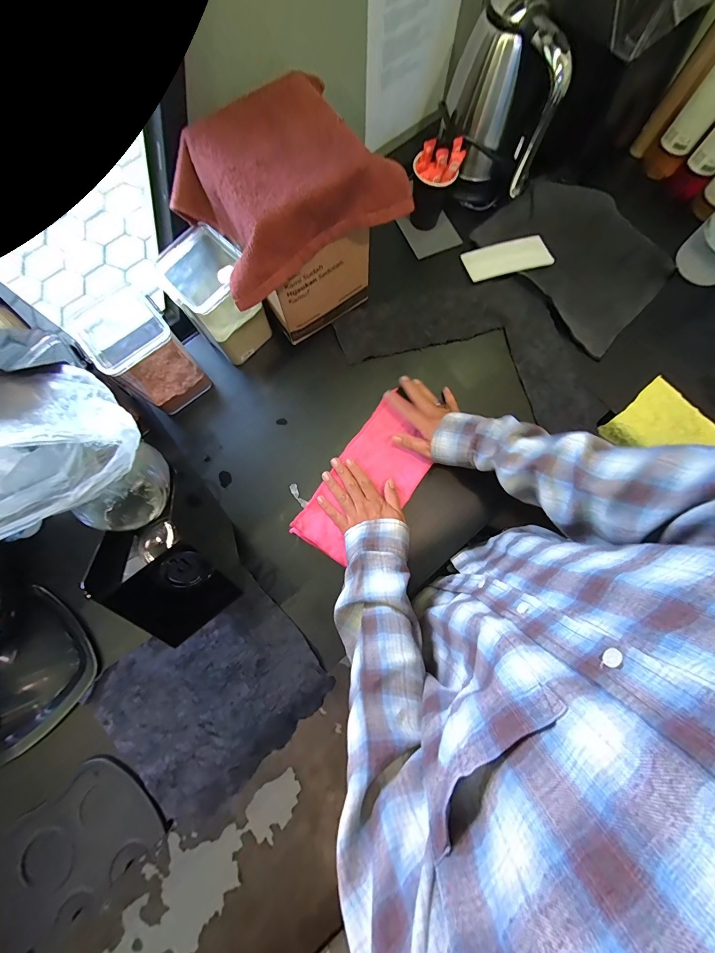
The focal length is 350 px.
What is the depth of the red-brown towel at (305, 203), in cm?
43.7
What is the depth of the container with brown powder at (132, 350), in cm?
54.6
